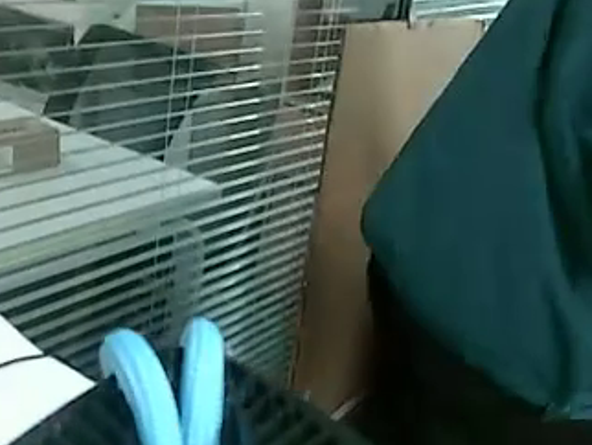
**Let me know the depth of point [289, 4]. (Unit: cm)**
113.8 cm

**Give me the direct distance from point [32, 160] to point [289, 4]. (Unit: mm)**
444 mm

